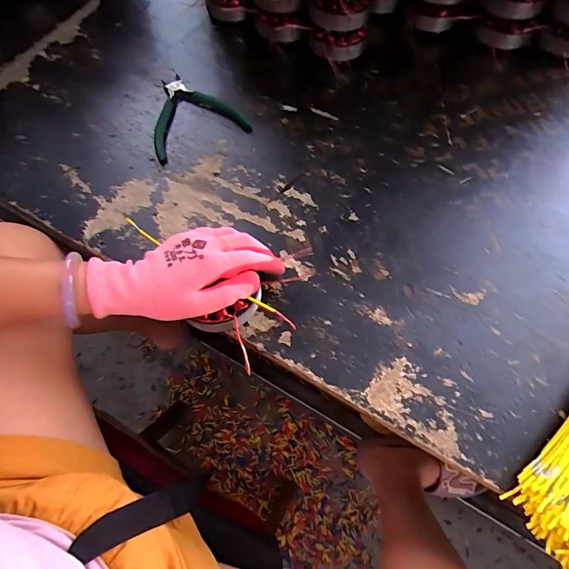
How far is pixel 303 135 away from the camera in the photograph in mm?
502

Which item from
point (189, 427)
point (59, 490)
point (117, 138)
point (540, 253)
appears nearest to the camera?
point (59, 490)

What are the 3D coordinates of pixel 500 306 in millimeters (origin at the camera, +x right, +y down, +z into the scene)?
(231, 24, 392)

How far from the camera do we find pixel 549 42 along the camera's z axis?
52.8 cm

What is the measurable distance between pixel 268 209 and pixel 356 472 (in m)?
0.665

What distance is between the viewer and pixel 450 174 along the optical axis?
466 mm

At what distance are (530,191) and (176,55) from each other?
1.809 ft

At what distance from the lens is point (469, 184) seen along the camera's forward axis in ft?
1.503

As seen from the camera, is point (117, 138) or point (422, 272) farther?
point (117, 138)

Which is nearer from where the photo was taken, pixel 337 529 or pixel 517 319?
pixel 517 319

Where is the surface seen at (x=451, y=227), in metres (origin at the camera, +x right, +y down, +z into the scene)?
(0.200, -0.068, 0.437)

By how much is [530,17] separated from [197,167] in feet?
1.653

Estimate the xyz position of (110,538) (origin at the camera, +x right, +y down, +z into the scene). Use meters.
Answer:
(-0.154, 0.226, 0.325)

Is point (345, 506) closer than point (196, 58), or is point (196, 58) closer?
point (196, 58)

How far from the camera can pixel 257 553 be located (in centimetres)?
46.2

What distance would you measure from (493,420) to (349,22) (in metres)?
0.527

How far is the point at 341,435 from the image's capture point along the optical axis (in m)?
0.861

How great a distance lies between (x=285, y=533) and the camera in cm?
78.7

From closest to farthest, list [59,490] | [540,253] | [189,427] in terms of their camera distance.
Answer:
[59,490]
[540,253]
[189,427]

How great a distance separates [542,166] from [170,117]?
501mm

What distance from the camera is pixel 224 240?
351 millimetres

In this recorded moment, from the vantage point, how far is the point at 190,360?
0.940 metres

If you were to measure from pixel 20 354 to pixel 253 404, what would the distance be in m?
0.596
